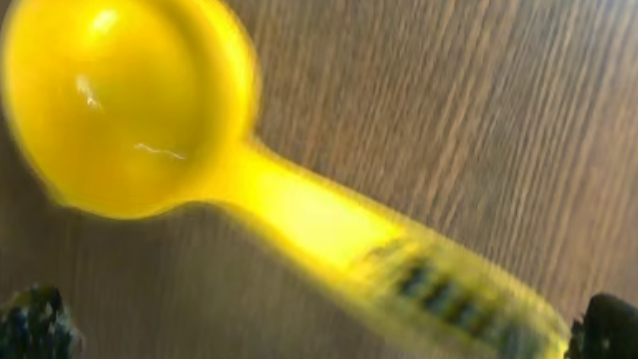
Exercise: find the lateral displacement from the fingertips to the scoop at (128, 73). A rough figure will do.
left: 6cm
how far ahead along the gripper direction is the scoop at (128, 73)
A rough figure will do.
8cm
